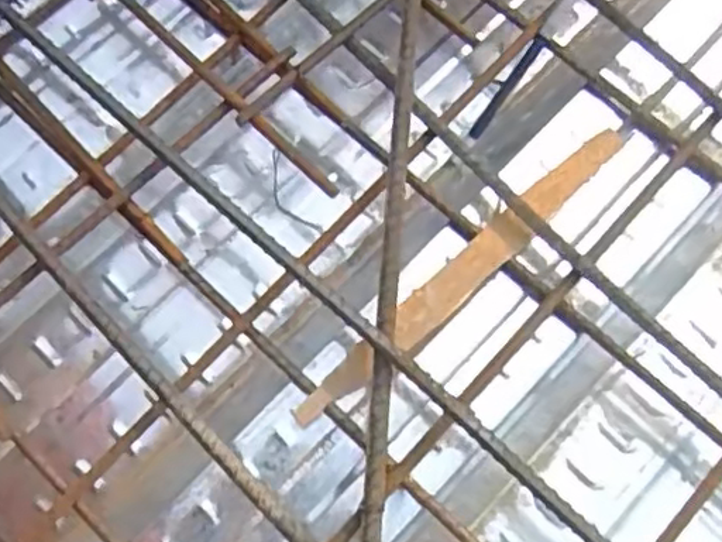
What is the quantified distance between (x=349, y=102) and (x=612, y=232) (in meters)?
0.231

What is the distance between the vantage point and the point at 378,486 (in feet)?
1.698

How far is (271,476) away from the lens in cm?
55.8

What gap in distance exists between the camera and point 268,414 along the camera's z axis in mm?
563

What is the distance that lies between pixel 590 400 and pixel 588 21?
31.8cm

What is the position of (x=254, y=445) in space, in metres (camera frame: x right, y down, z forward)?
(-0.070, 0.114, 0.560)

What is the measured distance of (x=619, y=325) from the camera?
0.603 meters

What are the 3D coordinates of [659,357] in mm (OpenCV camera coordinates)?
(215, 62, 621)

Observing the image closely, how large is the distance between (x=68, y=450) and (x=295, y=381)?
0.175 meters

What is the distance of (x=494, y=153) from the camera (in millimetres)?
645

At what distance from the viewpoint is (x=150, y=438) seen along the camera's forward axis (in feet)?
1.989

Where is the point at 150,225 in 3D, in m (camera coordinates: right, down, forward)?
(-0.143, -0.031, 0.574)

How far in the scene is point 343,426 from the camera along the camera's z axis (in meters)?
0.553

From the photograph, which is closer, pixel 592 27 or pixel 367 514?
pixel 367 514

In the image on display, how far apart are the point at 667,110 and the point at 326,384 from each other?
322mm

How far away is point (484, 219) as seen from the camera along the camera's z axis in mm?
606

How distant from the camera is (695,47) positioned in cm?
64.1

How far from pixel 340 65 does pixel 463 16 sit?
0.370 ft

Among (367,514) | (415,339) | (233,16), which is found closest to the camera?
(367,514)

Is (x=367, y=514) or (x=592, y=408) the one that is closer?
(x=367, y=514)

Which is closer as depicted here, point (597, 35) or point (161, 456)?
point (161, 456)

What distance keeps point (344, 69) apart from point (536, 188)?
0.621 feet

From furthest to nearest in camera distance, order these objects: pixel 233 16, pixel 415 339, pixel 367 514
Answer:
pixel 233 16 > pixel 415 339 > pixel 367 514
